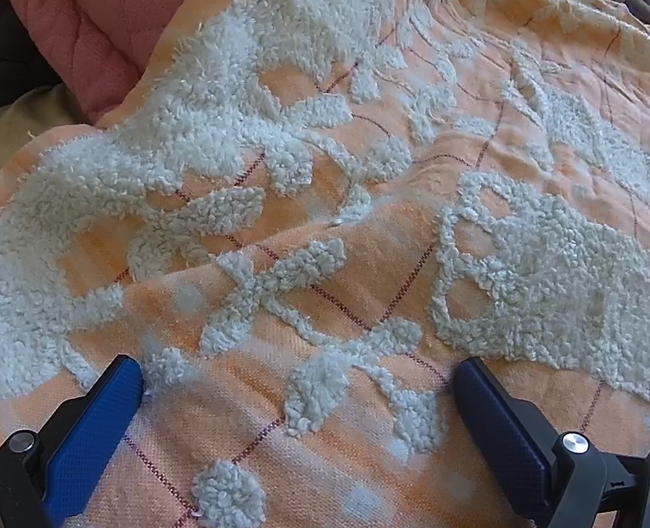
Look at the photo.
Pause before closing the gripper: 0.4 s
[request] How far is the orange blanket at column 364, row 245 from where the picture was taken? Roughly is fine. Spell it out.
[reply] twelve centimetres
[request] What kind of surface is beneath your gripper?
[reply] A rumpled piece of soft fabric lies beneath my gripper.
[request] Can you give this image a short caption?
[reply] Gripper over a tufted peach blanket
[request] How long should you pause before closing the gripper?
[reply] 0.4 s
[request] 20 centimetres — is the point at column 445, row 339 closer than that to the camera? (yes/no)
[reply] yes
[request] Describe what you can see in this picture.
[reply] Two blue-padded gripper fingers are above a peach cloth with raised, fluffy white patterns and thin dark red lines, with some pink fabric in the upper left corner.
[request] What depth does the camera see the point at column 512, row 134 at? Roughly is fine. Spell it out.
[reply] sixteen centimetres
